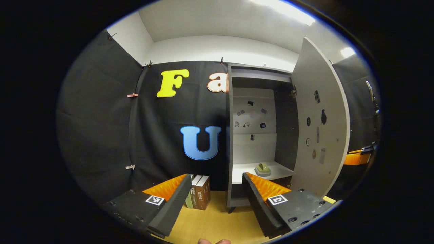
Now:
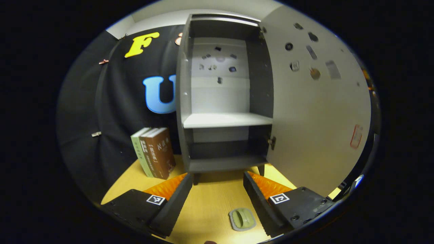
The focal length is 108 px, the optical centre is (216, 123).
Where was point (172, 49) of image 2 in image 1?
[205, 97]
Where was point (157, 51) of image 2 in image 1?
[191, 96]
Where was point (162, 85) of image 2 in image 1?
[199, 135]
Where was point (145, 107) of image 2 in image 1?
[183, 153]
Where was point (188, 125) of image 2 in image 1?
[235, 184]
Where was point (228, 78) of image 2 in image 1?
[259, 135]
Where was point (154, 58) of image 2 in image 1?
[189, 106]
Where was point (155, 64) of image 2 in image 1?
[190, 112]
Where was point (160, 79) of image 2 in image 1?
[197, 129]
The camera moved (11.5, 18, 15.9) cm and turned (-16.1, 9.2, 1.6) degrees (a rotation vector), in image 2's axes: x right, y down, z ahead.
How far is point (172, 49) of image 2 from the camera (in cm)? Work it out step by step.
Match in image 1: (205, 97)
Lens distortion: too large to triangulate
Estimated depth ≈ 59.1 cm
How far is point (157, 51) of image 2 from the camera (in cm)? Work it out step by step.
Match in image 1: (191, 96)
Lens distortion: too large to triangulate
Estimated depth ≈ 55.9 cm
